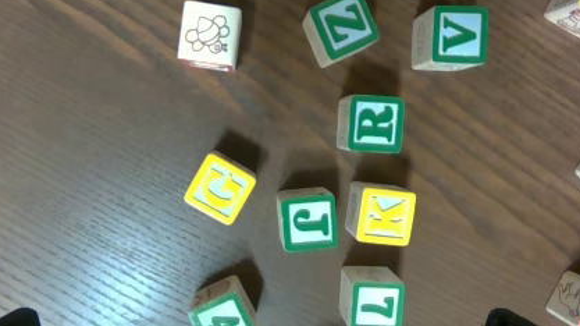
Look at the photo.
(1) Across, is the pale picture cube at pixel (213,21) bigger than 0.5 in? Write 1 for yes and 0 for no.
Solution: 1
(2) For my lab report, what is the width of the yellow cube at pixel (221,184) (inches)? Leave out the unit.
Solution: 1.2
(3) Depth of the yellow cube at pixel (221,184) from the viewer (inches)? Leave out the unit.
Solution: 9.7
